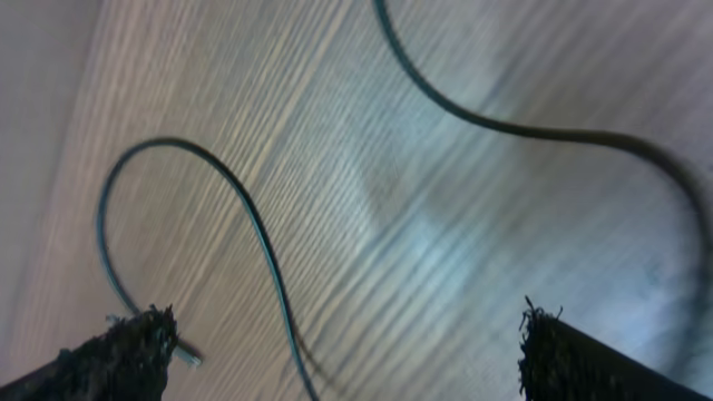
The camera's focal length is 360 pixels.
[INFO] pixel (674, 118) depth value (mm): 160
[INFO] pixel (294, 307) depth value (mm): 250
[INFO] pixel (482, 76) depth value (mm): 182
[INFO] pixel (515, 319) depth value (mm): 200
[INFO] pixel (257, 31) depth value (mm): 219
